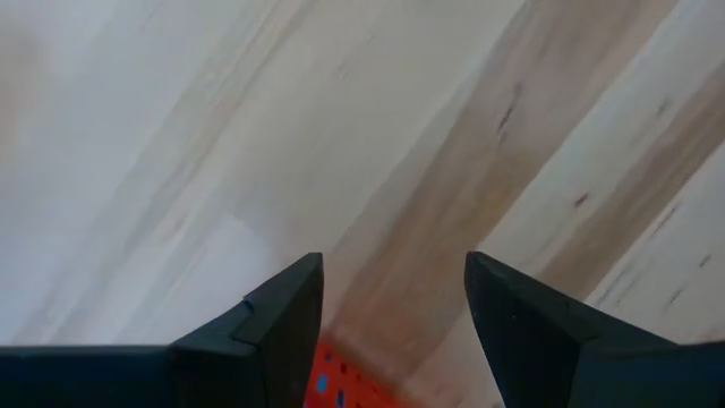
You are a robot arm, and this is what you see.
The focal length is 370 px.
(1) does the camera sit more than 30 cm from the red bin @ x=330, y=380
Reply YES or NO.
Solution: NO
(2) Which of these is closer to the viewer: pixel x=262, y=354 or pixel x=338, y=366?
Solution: The nearer to the camera, of pixel x=262, y=354 and pixel x=338, y=366, is pixel x=262, y=354.
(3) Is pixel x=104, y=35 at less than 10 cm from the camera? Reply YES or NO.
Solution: NO
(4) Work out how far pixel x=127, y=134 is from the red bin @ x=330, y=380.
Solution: The red bin @ x=330, y=380 lies at a distance from pixel x=127, y=134 of about 12.6 cm.
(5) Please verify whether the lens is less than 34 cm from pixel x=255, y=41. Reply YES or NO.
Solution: YES
